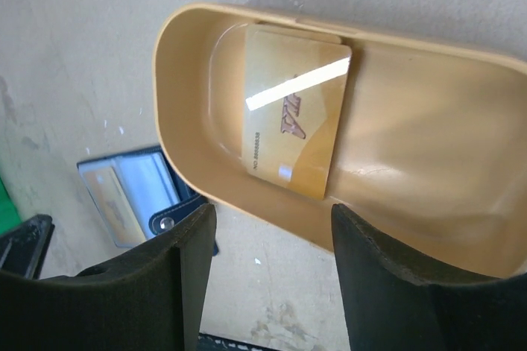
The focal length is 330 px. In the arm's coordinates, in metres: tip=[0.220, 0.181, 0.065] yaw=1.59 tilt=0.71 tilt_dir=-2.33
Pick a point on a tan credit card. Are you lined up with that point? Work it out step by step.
Tan credit card: at (295, 69)
Spot straight below the gripper: (314, 177)
Error right in the image ≈ -0.012 m
Error up in the image ≈ 0.058 m
Image right, in the arm's axes = (cos(yaw), sin(yaw)) = (cos(1.59), sin(1.59)) = (-0.019, 1.000)
Image up, in the arm's axes = (-sin(yaw), cos(yaw)) = (-1.000, -0.019)
Move = error right × image right + error up × image up = -0.012 × (-0.019, 1.000) + 0.058 × (-1.000, -0.019) = (-0.058, -0.013) m
New position = tip + move = (0.220, 0.181) + (-0.058, -0.013) = (0.162, 0.168) m
Distance to move = √((-0.058)² + (-0.013)²) = 0.059 m
Lined up (within 0.02 m)? 0.059 ≥ 0.02, so no
